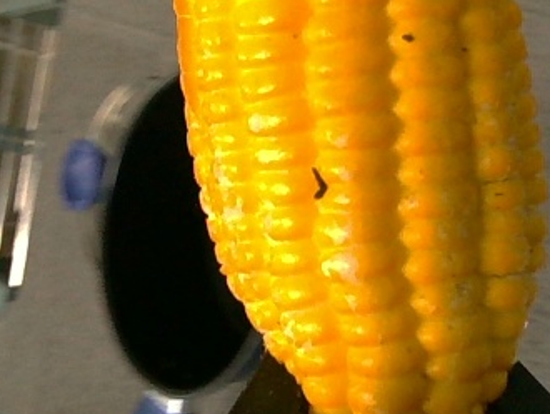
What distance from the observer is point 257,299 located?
8.0 cm

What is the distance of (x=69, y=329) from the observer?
0.639 metres

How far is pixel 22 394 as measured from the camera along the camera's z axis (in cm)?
70.8

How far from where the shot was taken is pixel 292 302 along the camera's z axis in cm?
7.5

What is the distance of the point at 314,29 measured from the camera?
7.0cm

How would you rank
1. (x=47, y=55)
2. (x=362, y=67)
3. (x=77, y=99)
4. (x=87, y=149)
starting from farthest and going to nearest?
(x=47, y=55)
(x=77, y=99)
(x=87, y=149)
(x=362, y=67)

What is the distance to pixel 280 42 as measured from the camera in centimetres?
7.1

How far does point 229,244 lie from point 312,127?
20 millimetres

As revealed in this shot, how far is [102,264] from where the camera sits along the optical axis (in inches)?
14.79

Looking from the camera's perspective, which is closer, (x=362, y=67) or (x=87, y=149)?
(x=362, y=67)

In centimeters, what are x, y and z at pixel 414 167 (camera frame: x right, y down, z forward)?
(1.5, -0.4, 7.0)

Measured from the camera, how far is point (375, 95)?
6.9 cm

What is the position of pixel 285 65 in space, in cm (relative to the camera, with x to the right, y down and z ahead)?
(0.1, -1.5, 7.1)

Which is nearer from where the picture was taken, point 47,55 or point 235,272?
point 235,272

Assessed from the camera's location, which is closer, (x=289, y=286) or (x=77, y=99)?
(x=289, y=286)

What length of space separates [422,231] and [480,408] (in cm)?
2.2

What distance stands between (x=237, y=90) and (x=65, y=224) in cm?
62.2

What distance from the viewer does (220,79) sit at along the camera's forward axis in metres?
0.077

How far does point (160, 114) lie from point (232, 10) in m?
0.306

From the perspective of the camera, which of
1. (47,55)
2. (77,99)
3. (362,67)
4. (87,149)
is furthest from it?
(47,55)

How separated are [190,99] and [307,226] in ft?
0.078

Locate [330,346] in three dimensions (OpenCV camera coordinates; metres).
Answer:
(0.006, 0.015, 0.074)

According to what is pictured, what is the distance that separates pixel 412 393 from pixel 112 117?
0.562 m
